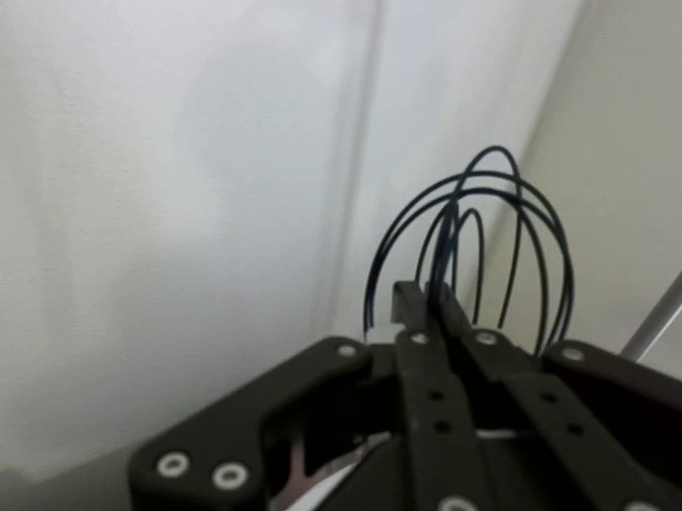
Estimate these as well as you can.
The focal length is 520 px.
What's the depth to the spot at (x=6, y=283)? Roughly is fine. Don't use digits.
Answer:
forty-six centimetres
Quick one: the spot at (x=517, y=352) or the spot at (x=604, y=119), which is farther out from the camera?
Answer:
the spot at (x=604, y=119)
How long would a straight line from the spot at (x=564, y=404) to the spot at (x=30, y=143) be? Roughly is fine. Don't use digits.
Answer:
forty-four centimetres
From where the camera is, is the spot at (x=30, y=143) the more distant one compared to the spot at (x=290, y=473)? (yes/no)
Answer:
yes
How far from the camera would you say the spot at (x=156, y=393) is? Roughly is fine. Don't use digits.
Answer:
sixty-seven centimetres
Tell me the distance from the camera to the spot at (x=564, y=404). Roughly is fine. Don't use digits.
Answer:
ten centimetres
